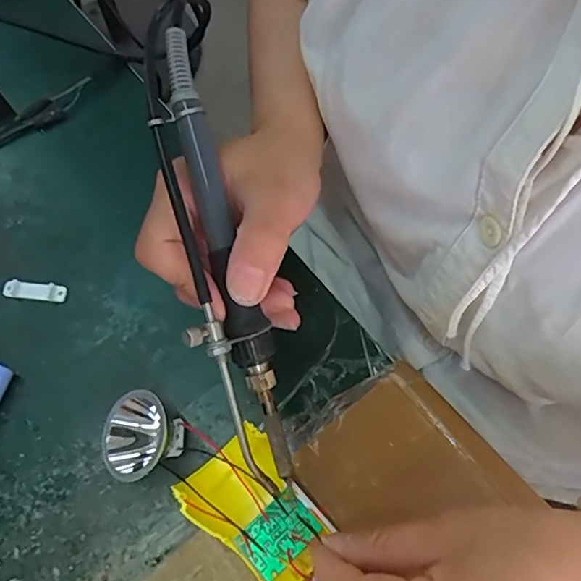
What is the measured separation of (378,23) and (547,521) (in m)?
0.210

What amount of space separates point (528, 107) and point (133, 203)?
24.3 cm

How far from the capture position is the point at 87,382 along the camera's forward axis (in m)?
0.307

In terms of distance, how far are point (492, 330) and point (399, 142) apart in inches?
3.81

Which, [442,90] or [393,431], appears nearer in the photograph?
[442,90]

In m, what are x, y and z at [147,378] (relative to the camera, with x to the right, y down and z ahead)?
(-0.081, 0.050, 0.309)

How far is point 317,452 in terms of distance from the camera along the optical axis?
289 millimetres

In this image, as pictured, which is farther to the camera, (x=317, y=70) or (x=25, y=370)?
(x=25, y=370)

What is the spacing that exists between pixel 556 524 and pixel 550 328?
0.079 m

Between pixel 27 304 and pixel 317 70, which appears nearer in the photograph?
pixel 317 70

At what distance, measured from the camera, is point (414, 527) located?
0.216 metres

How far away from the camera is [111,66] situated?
389mm

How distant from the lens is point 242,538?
0.816ft

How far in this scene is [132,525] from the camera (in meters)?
0.278

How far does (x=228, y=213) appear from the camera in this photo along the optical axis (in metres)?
0.248

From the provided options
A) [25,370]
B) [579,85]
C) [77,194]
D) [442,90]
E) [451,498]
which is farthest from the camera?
[77,194]

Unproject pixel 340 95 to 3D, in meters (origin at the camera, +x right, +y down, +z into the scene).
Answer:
(0.024, -0.095, 0.265)

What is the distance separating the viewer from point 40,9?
45.0 centimetres

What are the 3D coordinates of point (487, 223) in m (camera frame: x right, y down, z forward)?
(0.082, -0.028, 0.224)

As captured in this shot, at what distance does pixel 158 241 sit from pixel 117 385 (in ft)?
0.372

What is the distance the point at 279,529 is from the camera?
25.1 cm

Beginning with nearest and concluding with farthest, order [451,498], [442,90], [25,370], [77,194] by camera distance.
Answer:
[442,90], [451,498], [25,370], [77,194]

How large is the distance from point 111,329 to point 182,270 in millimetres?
111
